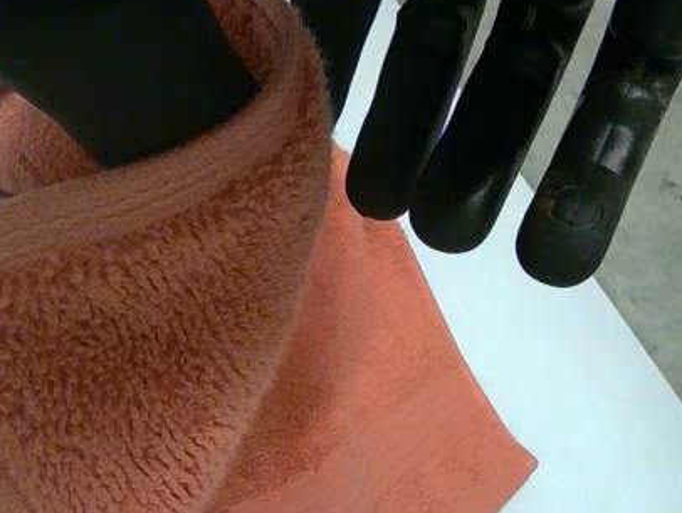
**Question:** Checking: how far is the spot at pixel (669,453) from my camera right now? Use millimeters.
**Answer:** 556 mm

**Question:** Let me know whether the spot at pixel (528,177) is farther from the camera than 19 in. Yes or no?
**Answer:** yes

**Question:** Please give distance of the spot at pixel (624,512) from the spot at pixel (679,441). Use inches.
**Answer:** 7.8 in

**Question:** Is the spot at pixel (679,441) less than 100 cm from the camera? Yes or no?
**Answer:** yes

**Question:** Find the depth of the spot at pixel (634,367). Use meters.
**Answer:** 0.603 m

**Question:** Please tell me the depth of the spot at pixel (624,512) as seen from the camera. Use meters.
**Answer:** 0.434 m

